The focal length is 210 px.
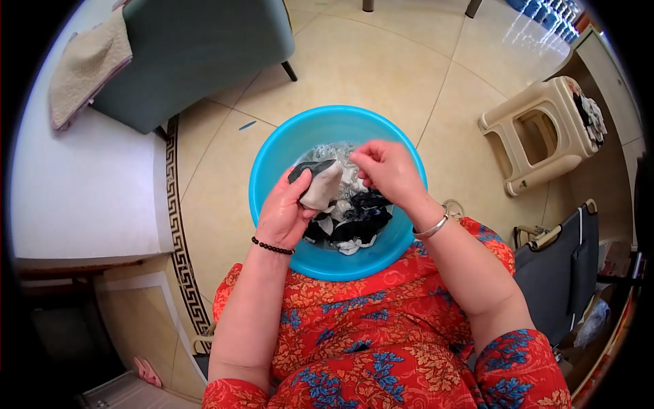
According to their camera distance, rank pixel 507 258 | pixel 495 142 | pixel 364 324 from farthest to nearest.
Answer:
pixel 495 142, pixel 364 324, pixel 507 258

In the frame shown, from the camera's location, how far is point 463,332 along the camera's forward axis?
278 mm

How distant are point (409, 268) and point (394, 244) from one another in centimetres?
6.1

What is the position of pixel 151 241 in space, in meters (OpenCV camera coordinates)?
(-0.794, 0.157, 0.662)

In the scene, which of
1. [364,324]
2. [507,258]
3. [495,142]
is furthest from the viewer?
[495,142]

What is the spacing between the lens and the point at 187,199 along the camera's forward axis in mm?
803

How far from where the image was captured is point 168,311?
764 mm

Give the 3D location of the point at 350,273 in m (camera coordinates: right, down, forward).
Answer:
(0.037, 0.131, 0.392)

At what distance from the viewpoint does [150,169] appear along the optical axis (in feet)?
2.373

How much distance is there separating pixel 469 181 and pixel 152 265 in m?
1.582

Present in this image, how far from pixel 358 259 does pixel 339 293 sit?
0.384ft

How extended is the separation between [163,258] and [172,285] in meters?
0.147

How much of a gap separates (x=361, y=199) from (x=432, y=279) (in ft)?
0.818

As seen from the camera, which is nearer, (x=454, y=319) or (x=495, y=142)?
(x=454, y=319)

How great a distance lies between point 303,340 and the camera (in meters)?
0.344

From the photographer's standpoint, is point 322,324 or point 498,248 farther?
point 322,324

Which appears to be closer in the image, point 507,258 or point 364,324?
point 507,258

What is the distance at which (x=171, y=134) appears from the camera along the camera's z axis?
85.7cm

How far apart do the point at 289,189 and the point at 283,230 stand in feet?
0.175

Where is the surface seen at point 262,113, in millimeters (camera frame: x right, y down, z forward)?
(-298, -400, 812)

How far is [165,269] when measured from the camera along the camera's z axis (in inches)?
30.88

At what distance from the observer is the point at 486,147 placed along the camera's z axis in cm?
72.0

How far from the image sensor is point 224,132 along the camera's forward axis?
81.5cm
